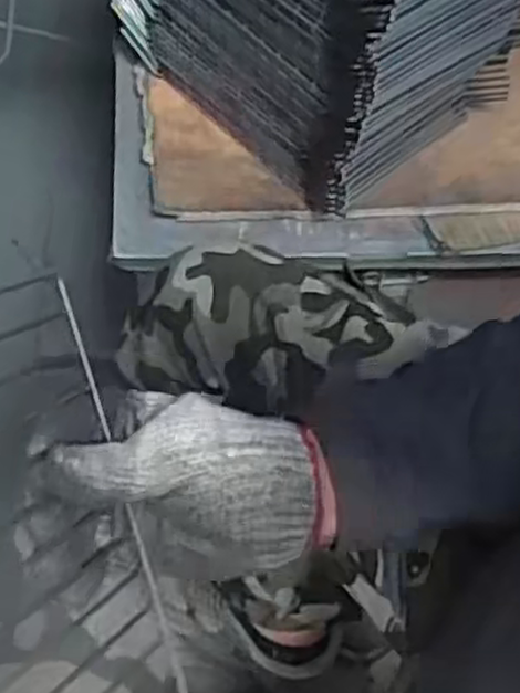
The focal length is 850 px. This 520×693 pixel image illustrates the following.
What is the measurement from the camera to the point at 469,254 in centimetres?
74.9

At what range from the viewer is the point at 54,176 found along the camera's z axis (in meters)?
1.30

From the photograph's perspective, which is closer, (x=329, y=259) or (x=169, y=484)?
(x=169, y=484)

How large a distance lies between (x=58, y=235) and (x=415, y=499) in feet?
3.14

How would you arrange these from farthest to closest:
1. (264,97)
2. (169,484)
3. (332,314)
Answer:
(264,97) → (332,314) → (169,484)

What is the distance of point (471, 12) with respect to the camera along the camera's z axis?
0.65 m

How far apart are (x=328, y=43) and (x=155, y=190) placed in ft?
0.67

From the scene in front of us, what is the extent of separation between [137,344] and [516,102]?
45.1cm

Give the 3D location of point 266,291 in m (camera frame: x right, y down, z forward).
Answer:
(0.003, -0.041, 0.622)

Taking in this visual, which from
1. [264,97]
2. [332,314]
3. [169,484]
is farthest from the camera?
[264,97]

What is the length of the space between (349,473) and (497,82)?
19.44 inches

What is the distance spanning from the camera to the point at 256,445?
1.386 ft

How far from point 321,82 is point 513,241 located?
237 mm

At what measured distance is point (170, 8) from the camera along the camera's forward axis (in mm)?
723

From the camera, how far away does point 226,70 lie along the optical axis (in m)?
0.72

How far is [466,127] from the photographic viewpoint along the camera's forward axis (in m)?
0.81

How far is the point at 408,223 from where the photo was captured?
75.0 cm

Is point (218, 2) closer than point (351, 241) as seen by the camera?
Yes

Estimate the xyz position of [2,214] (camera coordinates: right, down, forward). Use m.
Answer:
(-0.398, -0.205, 1.271)

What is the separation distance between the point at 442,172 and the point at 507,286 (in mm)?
122

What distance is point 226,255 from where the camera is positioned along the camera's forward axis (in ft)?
2.12

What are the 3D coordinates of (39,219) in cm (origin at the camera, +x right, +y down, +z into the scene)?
(-34.4, -19.9, 128.3)

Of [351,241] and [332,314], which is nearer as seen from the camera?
[332,314]
